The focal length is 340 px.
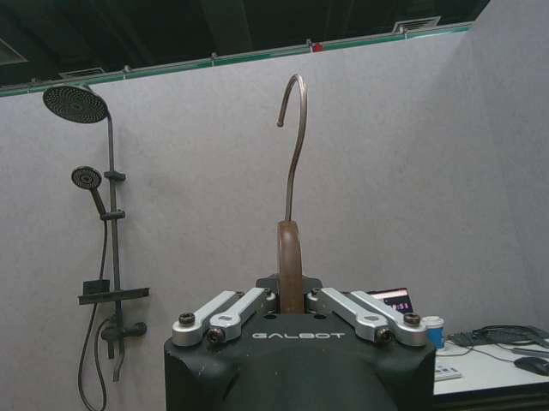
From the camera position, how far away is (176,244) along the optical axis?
5.059ft

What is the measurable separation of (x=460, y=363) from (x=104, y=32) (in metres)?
4.44

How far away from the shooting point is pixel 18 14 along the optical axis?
3.17m

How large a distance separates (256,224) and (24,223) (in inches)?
43.83

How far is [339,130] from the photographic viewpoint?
158.7cm

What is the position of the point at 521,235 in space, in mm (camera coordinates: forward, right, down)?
(1438, 1085, 120)

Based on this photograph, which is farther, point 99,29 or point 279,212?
point 99,29

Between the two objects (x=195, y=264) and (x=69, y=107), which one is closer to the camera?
(x=69, y=107)

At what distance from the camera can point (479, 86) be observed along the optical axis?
158.8 centimetres

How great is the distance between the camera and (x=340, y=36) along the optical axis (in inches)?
168.52

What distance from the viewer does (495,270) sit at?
1449 mm

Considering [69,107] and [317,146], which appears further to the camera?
[317,146]

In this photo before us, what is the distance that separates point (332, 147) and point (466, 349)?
983 millimetres

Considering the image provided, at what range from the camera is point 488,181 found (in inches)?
59.57

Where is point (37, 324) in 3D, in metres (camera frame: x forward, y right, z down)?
(1.515, -1.060, 0.533)

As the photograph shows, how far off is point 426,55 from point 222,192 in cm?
119.5

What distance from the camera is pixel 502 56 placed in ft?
4.69
